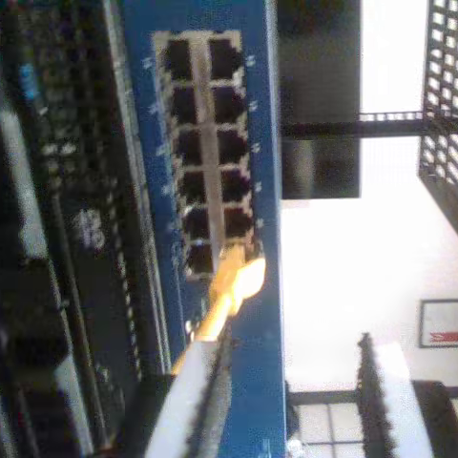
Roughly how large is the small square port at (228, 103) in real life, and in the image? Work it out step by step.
Physical span ≈ 1.1 cm
Edge pixels: (227, 87), (230, 122)
Span in pixels = √((230 - 227)² + (122 - 87)²) = 35 px
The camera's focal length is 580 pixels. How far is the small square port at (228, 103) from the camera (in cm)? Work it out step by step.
Distance = focal length × physical span / span in pixels = 580 × 1.1 / 35 = 18.2 cm
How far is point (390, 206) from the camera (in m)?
2.979
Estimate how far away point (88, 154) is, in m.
0.178
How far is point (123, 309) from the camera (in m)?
0.204
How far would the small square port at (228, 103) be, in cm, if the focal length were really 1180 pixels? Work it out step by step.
Distance = focal length × physical span / span in pixels = 1180 × 1.1 / 35 = 37.1 cm
